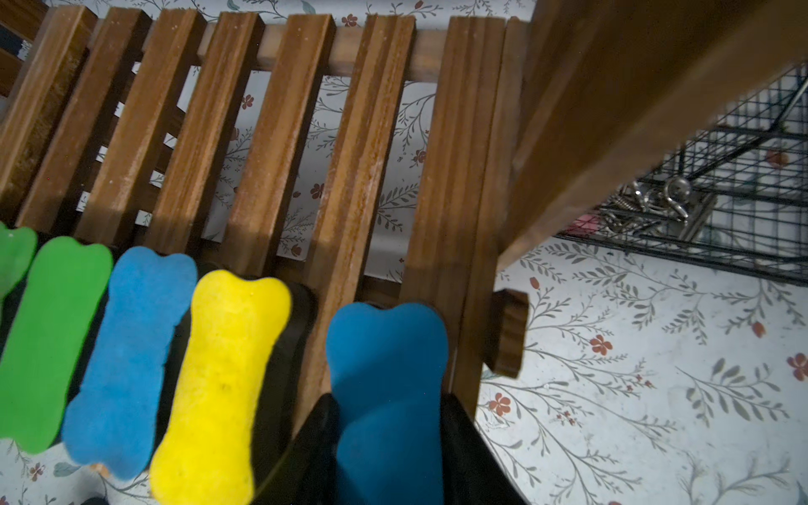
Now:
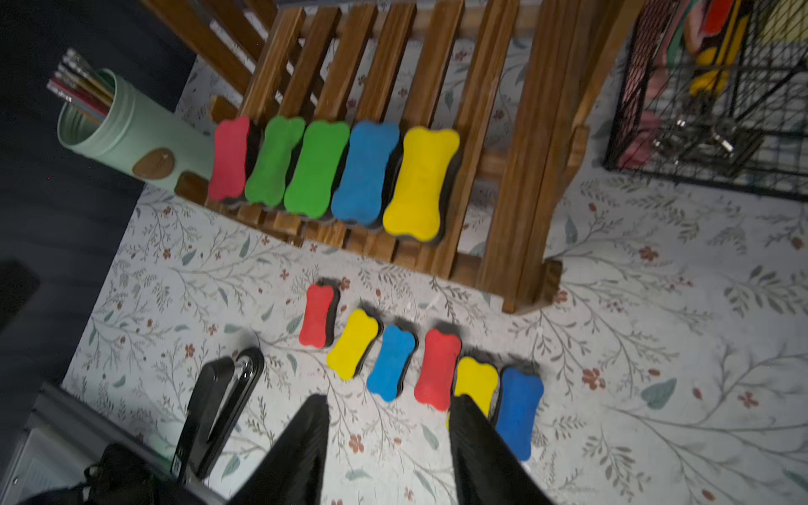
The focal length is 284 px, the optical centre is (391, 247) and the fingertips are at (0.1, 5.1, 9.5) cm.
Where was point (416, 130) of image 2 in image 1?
[217, 277]
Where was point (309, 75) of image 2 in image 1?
[87, 128]
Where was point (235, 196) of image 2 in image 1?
out of view
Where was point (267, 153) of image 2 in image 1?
out of view
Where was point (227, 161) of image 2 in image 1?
out of view
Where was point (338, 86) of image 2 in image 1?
[129, 153]
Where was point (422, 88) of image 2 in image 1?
[263, 170]
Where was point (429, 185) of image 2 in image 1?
[235, 399]
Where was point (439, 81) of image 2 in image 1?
[289, 159]
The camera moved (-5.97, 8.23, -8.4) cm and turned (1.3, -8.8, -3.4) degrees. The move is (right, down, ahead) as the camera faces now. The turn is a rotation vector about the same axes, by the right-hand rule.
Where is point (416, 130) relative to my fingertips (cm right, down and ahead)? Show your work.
Same point in image 1: (217, 277)
Lens distortion: small
With the camera's turn undone = (217, 277) rotated by (-1.3, 8.8, 3.4) degrees = (270, 273)
Disparity in x = 270 - 416 = -146 px
Pixels from centre = 270 - 391 = -121 px
Depth = (focal length × move right - pixels from centre × move ahead) / disparity = (284 × (-5.97) - (-121) × (-8.4)) / (-146) = (-1695.48 - 1016.4) / (-146) = -2711.88 / (-146) = 18.6 cm
Right of the camera ≈ 1.7 cm
Down from the camera ≈ -7.2 cm
From the fingertips = (right, down, depth) - fingertips = (1.7, -7.2, 18.6) - (0.1, 5.1, 9.5) = (1.6, -12.3, 9.1) cm
If I closed now, would that point be between the fingertips? no
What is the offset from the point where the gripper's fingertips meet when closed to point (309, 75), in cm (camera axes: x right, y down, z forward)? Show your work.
Same point in image 1: (87, 128)
Lens distortion: small
With the camera's turn undone = (87, 128) rotated by (-1.3, 8.8, 3.4) degrees = (176, 136)
Disparity in x = 176 - 309 = -133 px
Pixels from centre = 176 - 391 = -215 px
Depth = (focal length × move right - pixels from centre × move ahead) / disparity = (284 × (-5.97) - (-215) × (-8.4)) / (-133) = (-1695.48 - 1806) / (-133) = -3501.48 / (-133) = 26.3 cm
Right of the camera ≈ -7.6 cm
Down from the camera ≈ -14.8 cm
From the fingertips = (right, down, depth) - fingertips = (-7.6, -14.8, 26.3) - (0.1, 5.1, 9.5) = (-7.7, -19.9, 16.8) cm
If I closed now, would that point be between the fingertips? no
